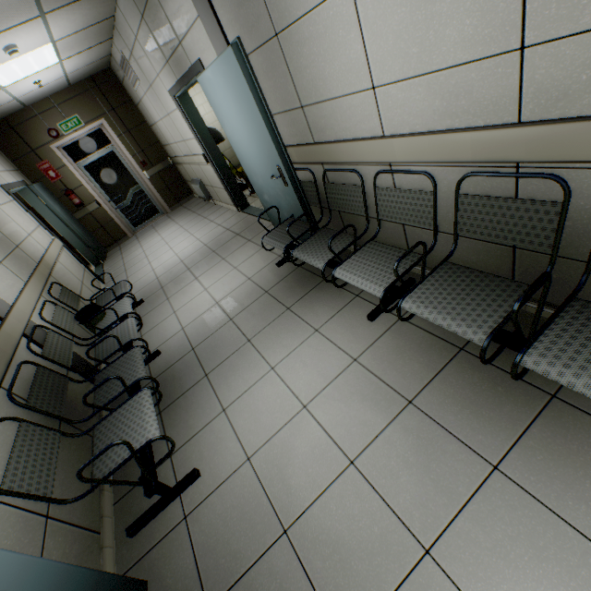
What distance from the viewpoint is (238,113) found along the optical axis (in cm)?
298

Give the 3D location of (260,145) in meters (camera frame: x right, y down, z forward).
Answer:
(-0.35, -1.53, 3.01)

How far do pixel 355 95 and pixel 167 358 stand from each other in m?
2.97

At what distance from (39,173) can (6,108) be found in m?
1.35

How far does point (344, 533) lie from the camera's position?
148 cm

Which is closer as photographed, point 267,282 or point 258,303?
point 258,303

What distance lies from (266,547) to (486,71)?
2548 mm

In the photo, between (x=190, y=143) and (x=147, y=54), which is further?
(x=190, y=143)

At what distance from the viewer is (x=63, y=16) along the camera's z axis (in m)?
3.68

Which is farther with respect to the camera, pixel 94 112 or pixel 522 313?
pixel 94 112

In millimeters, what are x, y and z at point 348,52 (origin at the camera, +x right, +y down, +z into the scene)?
(321, -1469, 1784)

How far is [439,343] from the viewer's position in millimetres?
2020

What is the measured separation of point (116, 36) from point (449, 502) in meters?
7.56

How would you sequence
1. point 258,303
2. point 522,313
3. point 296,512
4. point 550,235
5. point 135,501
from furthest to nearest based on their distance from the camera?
point 258,303, point 135,501, point 522,313, point 296,512, point 550,235

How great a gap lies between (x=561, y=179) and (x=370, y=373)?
1457 millimetres

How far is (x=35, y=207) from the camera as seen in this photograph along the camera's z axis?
20.7 ft

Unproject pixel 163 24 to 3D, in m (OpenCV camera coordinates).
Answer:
(-1.53, -3.15, 3.43)

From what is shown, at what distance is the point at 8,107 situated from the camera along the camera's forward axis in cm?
577

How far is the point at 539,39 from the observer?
3.67 ft

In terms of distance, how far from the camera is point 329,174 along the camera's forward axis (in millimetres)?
2742

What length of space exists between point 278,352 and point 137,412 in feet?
3.73

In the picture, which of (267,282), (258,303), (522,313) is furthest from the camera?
(267,282)

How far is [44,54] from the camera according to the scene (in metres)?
4.40
